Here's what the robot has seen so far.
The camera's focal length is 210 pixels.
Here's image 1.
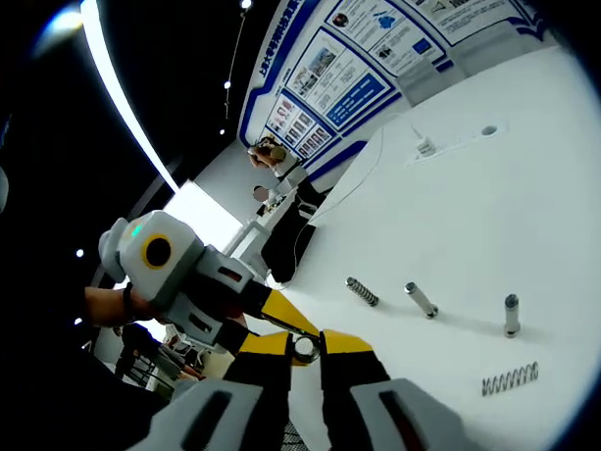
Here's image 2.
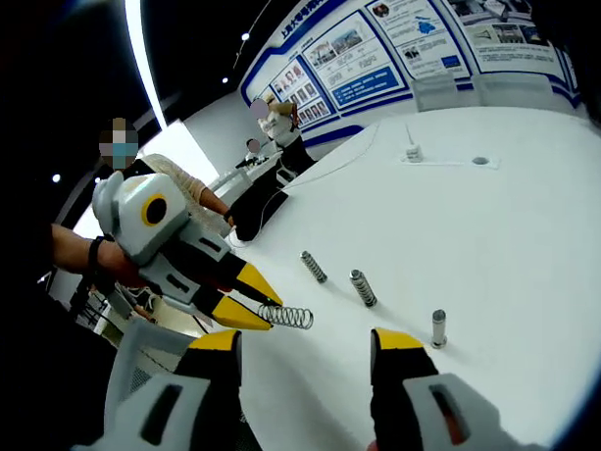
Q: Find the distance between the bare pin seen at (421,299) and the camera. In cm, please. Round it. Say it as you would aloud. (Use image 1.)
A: Sixteen centimetres
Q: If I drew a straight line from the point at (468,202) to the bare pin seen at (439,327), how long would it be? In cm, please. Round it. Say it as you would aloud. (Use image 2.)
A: Twenty-four centimetres
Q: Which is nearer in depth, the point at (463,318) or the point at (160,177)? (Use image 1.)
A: The point at (463,318)
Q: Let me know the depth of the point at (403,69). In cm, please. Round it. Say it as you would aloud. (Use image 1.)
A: One hundred forty-one centimetres
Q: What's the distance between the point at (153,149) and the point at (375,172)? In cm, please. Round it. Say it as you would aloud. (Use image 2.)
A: Four hundred seventy-two centimetres
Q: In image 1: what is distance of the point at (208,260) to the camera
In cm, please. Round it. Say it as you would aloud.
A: Seventeen centimetres
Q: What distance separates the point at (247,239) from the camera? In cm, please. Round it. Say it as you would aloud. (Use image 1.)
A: One hundred forty-three centimetres
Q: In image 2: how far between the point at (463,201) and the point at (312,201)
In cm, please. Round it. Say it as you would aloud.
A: Thirty-nine centimetres
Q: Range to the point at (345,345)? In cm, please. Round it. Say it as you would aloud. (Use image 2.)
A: Twenty centimetres
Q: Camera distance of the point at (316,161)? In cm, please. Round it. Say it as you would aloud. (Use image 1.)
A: Three hundred sixty-three centimetres
